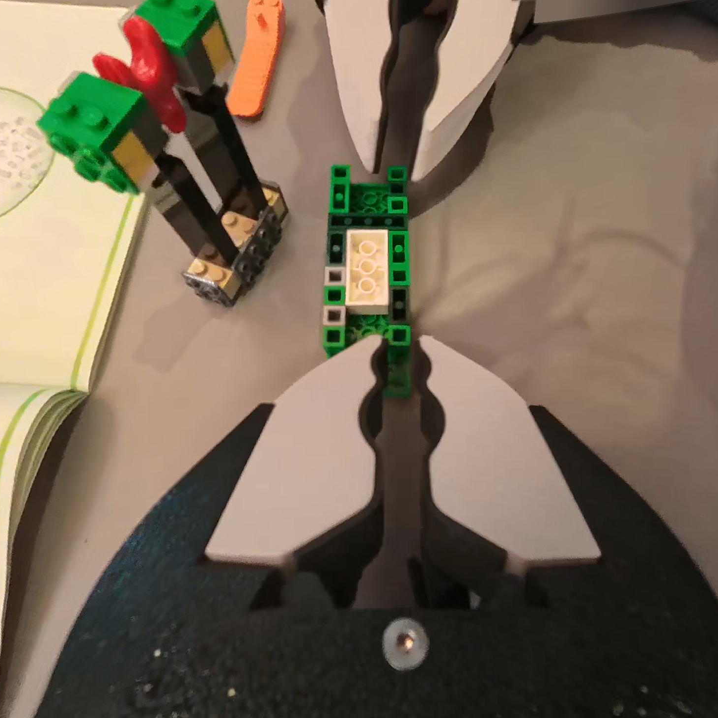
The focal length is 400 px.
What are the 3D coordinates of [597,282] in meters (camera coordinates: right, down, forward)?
(0.105, -0.033, 0.164)

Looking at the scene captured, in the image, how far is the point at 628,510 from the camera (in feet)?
0.214

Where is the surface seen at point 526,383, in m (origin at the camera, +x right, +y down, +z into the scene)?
(0.068, 0.010, 0.152)

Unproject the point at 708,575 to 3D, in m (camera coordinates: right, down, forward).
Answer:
(0.124, 0.077, 0.125)

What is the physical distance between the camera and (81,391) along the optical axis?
0.160m

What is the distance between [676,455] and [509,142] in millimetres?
159

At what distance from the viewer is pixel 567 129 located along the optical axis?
0.190m

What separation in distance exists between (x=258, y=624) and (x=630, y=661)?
0.047 meters

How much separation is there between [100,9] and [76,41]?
2.4 centimetres

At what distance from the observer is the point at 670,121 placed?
0.188 metres

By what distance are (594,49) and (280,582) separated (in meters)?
0.284

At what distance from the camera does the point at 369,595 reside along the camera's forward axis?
13.3cm

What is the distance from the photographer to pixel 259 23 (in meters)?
0.211

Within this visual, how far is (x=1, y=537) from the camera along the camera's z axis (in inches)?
5.21

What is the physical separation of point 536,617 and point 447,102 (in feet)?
0.534

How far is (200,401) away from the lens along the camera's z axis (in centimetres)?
15.9

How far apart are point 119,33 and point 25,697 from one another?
28.4 cm

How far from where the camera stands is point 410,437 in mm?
149
